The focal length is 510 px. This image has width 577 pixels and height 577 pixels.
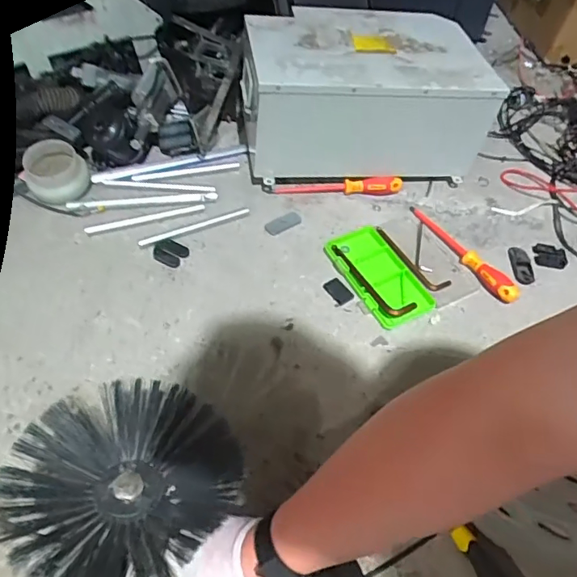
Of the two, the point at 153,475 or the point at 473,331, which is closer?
the point at 153,475

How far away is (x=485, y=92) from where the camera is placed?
2.847ft

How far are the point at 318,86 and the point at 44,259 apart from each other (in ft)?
1.653

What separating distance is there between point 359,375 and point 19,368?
0.460 metres

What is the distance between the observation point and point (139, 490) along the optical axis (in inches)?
19.72

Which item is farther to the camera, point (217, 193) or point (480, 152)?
point (480, 152)

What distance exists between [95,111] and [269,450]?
648mm

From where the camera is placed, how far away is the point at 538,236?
942 millimetres

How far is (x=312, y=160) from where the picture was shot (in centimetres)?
103.1

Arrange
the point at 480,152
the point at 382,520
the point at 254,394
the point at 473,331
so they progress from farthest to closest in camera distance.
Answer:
the point at 480,152 > the point at 473,331 > the point at 254,394 > the point at 382,520

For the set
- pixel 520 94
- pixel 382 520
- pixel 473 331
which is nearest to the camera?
pixel 382 520

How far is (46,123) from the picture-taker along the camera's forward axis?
88.6 cm

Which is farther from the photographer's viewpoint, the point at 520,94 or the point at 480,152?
the point at 520,94

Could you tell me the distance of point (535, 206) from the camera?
0.987 metres

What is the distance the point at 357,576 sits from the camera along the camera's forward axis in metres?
0.425

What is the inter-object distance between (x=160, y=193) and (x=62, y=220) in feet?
0.544

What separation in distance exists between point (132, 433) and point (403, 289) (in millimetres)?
467

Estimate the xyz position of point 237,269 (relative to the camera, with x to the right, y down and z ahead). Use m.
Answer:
(-0.085, -0.031, 0.836)

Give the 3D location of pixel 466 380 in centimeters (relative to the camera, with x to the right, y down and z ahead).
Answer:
(11.9, 6.1, 33.6)

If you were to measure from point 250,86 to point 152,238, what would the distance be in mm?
315

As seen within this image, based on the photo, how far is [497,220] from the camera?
0.960 metres

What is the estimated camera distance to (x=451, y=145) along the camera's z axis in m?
1.033

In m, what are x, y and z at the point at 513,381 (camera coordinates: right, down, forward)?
(0.143, 0.059, 0.322)
